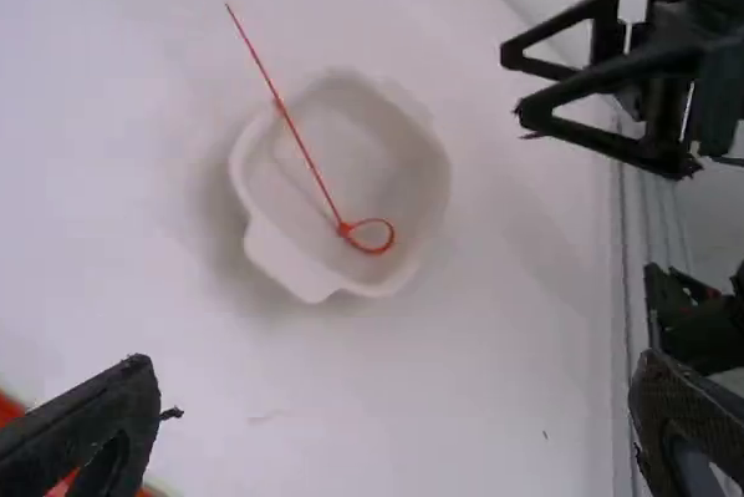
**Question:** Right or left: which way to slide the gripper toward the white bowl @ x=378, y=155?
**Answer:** left

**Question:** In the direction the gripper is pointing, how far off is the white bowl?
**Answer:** 0.334 meters

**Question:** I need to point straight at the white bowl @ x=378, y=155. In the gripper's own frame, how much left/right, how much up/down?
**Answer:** left 0.014 meters; down 0.079 meters

